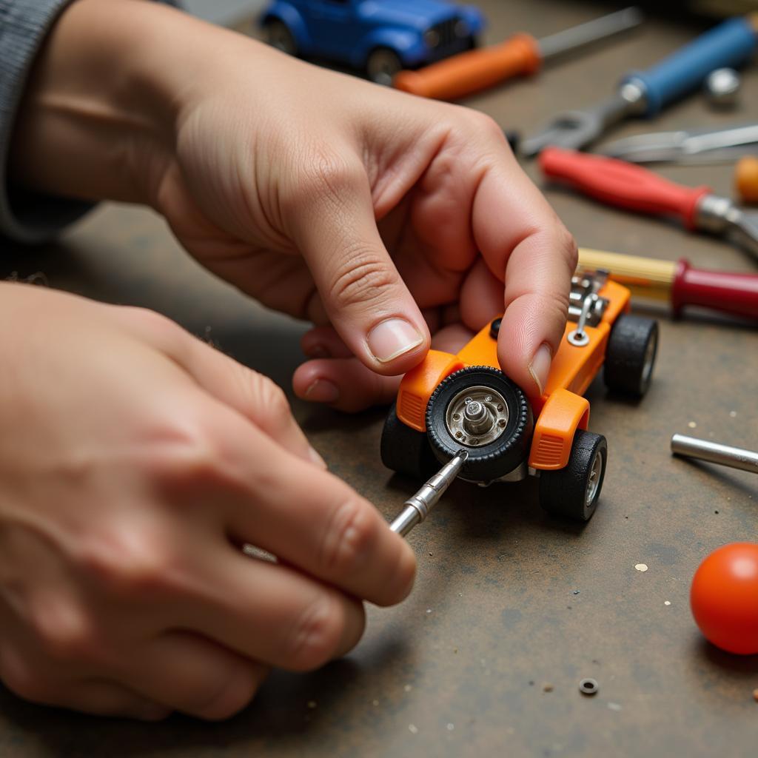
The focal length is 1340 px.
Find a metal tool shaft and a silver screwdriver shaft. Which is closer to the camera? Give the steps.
Metal tool shaft: at (590, 32), depth: about 59.8 cm
Silver screwdriver shaft: at (428, 496), depth: about 31.3 cm
Compare the depths: 31.3 < 59.8
Answer: silver screwdriver shaft
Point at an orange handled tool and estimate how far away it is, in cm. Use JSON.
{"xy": [506, 60], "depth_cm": 55.2}
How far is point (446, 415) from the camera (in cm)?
33.3
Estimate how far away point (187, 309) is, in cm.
42.8
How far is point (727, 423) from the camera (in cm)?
36.7
